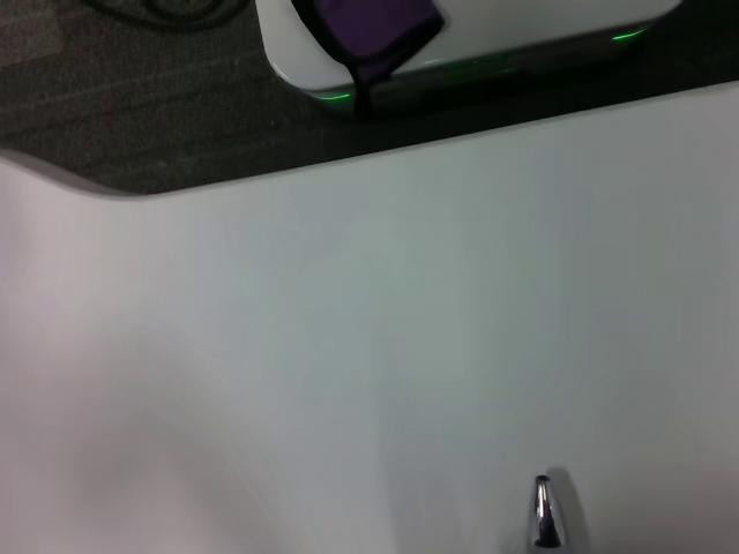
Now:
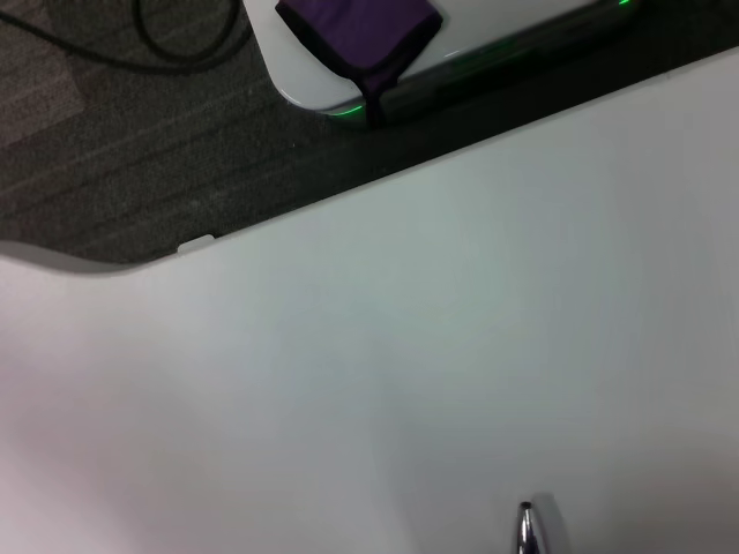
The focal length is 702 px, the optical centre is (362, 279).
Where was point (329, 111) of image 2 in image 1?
[317, 93]
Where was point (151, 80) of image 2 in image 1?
[137, 32]
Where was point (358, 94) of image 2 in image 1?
[350, 81]
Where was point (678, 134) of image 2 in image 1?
[702, 144]
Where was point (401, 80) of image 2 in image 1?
[393, 75]
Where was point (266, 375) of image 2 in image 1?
[262, 320]
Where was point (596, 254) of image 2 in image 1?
[606, 248]
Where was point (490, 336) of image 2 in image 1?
[491, 312]
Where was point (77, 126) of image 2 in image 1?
[52, 66]
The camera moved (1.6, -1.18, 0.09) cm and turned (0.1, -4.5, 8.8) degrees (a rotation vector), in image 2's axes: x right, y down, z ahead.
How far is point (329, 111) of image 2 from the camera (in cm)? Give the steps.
Match in image 1: (317, 93)
Lens distortion: small
With the camera's turn undone = (317, 93) rotated by (-0.1, 4.5, -8.8) degrees = (344, 100)
Disparity in x = 344 − 329 = 15 px
Pixels from centre = 344 − 362 = -18 px
Depth = (focal length × move right − pixels from centre × move ahead) ÷ disparity = (702 × 1.6 − (-18) × 0.09) ÷ 15 = (1123.2 − (-1.62)) ÷ 15 = 1124.82 ÷ 15 = 75.0 cm
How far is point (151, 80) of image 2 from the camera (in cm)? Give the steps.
Match in image 1: (137, 32)
Lens distortion: small
With the camera's turn undone = (137, 32) rotated by (-0.1, 4.5, -8.8) degrees = (162, 71)
Disparity in x = 162 − 151 = 11 px
Pixels from centre = 162 − 362 = -200 px
Depth = (focal length × move right − pixels from centre × move ahead) ÷ disparity = (702 × 1.6 − (-200) × 0.09) ÷ 11 = (1123.2 − (-18)) ÷ 11 = 1141.2 ÷ 11 = 103.7 cm
